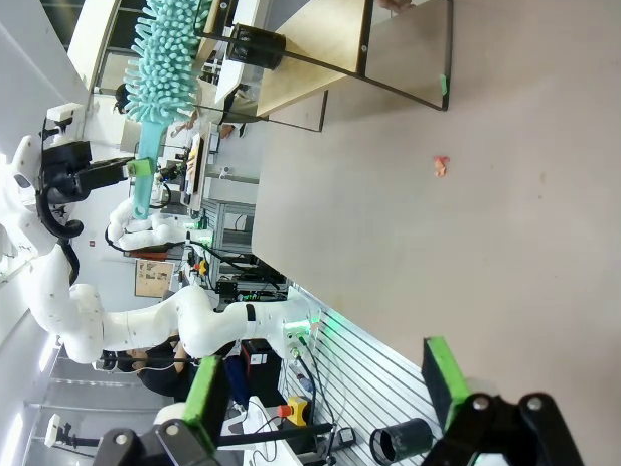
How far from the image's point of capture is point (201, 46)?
1.300 feet

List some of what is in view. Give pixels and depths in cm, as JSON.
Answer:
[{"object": "shelf", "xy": [323, 44], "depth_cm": 50.0}]

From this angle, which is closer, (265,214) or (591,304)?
(591,304)

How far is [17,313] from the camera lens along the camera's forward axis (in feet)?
9.11

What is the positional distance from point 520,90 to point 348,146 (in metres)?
0.40

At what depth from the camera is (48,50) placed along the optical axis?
2.75m

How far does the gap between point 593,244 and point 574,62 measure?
0.20 m

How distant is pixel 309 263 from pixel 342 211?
0.556 ft

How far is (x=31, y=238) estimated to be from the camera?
1.541ft

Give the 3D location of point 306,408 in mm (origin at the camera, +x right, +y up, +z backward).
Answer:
(-13, -540, -1028)

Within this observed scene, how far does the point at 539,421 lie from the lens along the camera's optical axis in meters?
0.08

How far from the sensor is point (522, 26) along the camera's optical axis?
1.171 feet

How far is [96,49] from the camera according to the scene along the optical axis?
4361 mm

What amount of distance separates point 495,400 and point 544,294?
0.31 metres

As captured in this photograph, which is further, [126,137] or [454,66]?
[126,137]

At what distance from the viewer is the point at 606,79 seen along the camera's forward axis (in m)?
0.26

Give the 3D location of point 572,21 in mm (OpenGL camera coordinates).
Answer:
(306, 252, -291)
